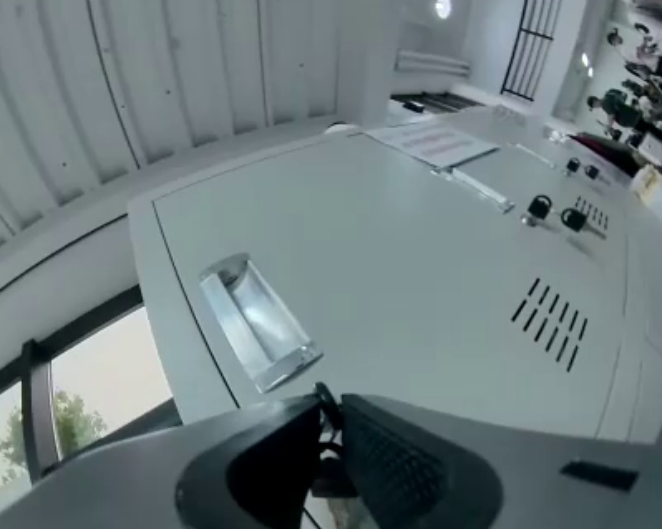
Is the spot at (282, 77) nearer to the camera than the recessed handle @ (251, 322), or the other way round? the recessed handle @ (251, 322)
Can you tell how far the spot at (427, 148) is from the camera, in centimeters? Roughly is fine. 36 centimeters
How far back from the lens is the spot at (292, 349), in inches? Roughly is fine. 6 inches
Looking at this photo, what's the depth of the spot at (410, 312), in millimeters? 165 millimeters
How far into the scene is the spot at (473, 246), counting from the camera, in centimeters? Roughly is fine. 21 centimeters
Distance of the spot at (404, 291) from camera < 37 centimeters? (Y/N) Y
